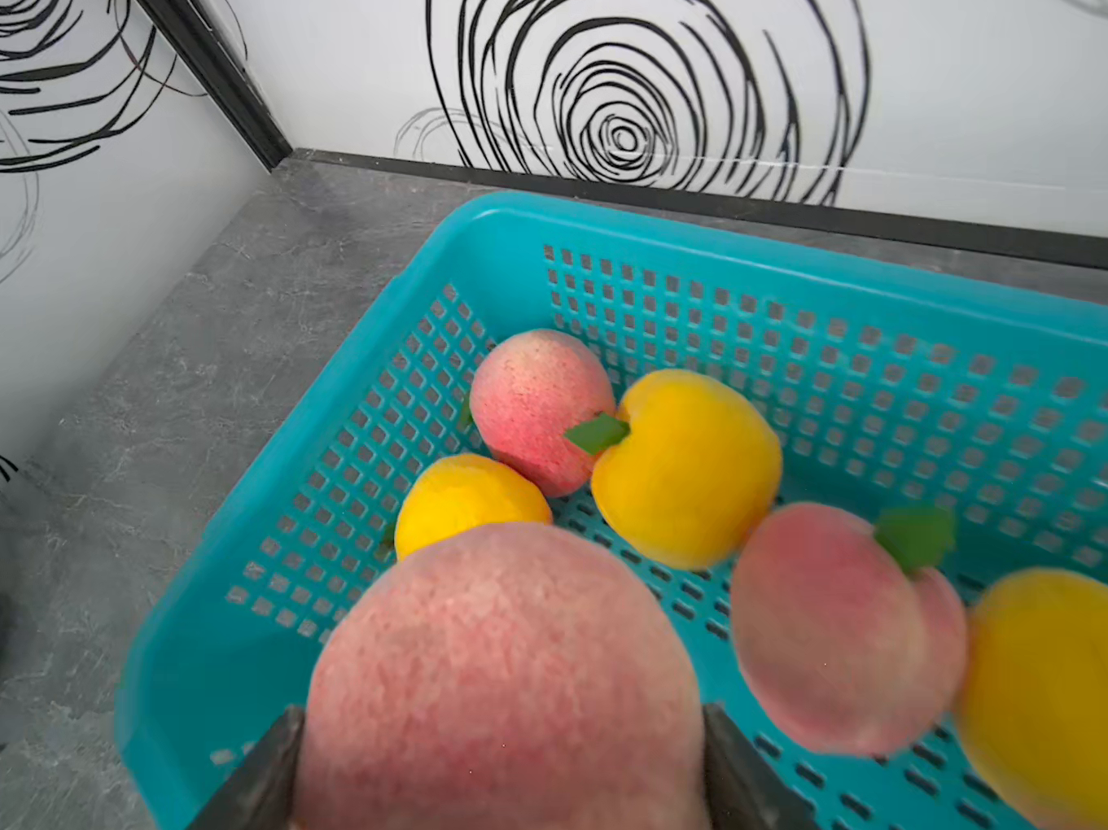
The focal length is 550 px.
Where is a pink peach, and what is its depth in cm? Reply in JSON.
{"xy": [851, 632], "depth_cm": 16.5}
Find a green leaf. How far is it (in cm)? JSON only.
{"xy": [917, 530], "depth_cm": 16.7}
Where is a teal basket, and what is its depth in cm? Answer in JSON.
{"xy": [1079, 422], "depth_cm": 17.0}
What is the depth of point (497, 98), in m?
0.443
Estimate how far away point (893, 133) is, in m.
0.313
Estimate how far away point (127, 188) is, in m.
0.547
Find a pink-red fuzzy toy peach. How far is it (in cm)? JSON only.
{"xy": [504, 710], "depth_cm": 7.2}
